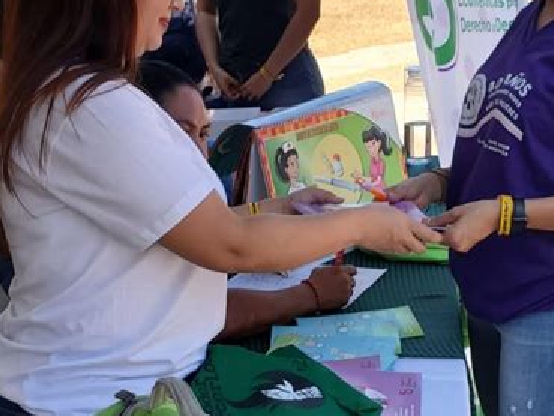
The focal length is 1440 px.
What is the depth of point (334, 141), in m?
2.552
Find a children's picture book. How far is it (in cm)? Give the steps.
Location: (329, 155)
Edge pixels: (257, 147), (404, 162)
Apparent size = sqrt((404 - 257)**2 + (162 - 147)**2) = 148 px
Actual size ~ 25.9 cm
Depth = focal length * actual size / apparent size = 1440 * 25.9 / 148 = 252.0 cm
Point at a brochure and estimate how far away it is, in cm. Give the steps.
Location: (335, 331)
Edge pixels: (272, 332), (398, 329)
Apparent size = sqrt((398 - 272)**2 + (332 - 329)**2) = 126 px
Actual size ~ 18.4 cm
Depth = focal length * actual size / apparent size = 1440 * 18.4 / 126 = 210.3 cm
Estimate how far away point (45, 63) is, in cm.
167.9
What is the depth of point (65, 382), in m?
1.718
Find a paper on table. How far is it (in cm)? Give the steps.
Location: (299, 278)
Edge pixels: (230, 281), (379, 278)
Apparent size = sqrt((379 - 230)**2 + (281 - 278)**2) = 149 px
Actual size ~ 23.8 cm
Depth = focal length * actual size / apparent size = 1440 * 23.8 / 149 = 230.0 cm
